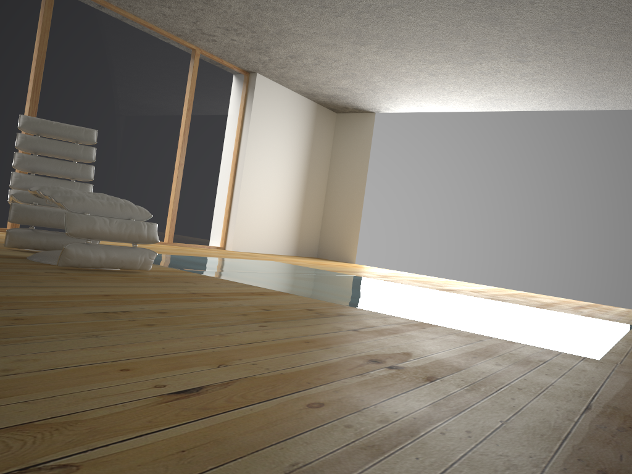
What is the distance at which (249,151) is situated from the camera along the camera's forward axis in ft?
24.5

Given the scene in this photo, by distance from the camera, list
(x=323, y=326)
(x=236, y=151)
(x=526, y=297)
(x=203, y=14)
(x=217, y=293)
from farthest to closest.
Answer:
1. (x=236, y=151)
2. (x=526, y=297)
3. (x=203, y=14)
4. (x=217, y=293)
5. (x=323, y=326)

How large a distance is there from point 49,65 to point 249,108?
2.78 metres

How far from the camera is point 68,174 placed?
13.9ft

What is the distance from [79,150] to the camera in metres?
4.29

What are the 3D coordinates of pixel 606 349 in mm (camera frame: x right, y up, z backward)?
(1416, -629, -2667)

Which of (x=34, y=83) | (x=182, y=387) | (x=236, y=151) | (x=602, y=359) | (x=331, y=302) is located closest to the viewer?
(x=182, y=387)

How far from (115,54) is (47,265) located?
140 inches

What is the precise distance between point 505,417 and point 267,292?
199 centimetres

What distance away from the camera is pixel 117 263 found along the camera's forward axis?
3.06 m

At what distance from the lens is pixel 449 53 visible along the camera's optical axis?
18.9 feet

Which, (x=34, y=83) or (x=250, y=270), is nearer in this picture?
(x=250, y=270)

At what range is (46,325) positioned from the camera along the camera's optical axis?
1.55 metres

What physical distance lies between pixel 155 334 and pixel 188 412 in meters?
0.67

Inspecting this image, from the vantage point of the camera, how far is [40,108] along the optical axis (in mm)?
5193

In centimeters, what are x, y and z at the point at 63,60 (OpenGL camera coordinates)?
(-246, 156, -534)

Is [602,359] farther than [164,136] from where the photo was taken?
No

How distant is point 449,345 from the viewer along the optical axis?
7.04ft

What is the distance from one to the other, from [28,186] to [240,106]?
384 cm

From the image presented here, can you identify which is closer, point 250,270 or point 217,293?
point 217,293

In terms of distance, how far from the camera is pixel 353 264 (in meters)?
8.50

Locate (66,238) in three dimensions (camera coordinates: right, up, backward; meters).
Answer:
(-1.66, -0.12, -3.64)

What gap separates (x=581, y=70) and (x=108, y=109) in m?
4.99
